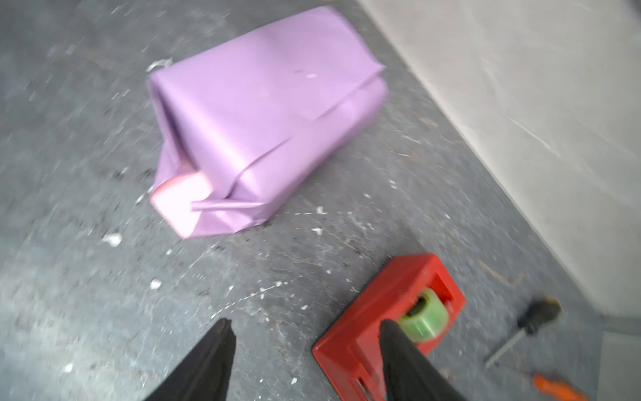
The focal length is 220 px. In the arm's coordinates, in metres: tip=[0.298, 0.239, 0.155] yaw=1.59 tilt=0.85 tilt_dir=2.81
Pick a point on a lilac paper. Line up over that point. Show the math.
Lilac paper: at (261, 103)
Where the gripper would land: (250, 302)
Error right in the picture ≈ -0.014 m (measured parallel to the ground, though from here the point appears right of the landing spot)
Error up in the picture ≈ 0.156 m
Picture right, in the arm's axes = (cos(yaw), sin(yaw)) = (cos(1.59), sin(1.59)) = (-0.019, 1.000)
Picture up, in the arm's axes = (-sin(yaw), cos(yaw)) = (-1.000, -0.019)
Move = error right × picture right + error up × picture up = -0.014 × (-0.019, 1.000) + 0.156 × (-1.000, -0.019) = (-0.156, -0.017) m
New position = tip + move = (0.298, 0.239) + (-0.156, -0.017) = (0.142, 0.222) m
Length of the move = √((-0.156)² + (-0.017)²) = 0.157 m
Lined up before moving (within 0.02 m)? 0.157 ≥ 0.02, so no
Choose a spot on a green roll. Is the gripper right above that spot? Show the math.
Green roll: at (421, 323)
Where the gripper would land: (250, 302)
Error right in the picture ≈ 0.142 m
Error up in the picture ≈ -0.017 m
Picture right, in the arm's axes = (cos(yaw), sin(yaw)) = (cos(1.59), sin(1.59)) = (-0.019, 1.000)
Picture up, in the arm's axes = (-sin(yaw), cos(yaw)) = (-1.000, -0.019)
Move = error right × picture right + error up × picture up = 0.142 × (-0.019, 1.000) + (-0.017) × (-1.000, -0.019) = (0.014, 0.142) m
New position = tip + move = (0.298, 0.239) + (0.014, 0.142) = (0.312, 0.381) m
Length of the move = √(0.014² + 0.142²) = 0.143 m
Lined up (within 0.02 m)? 0.143 ≥ 0.02, so no
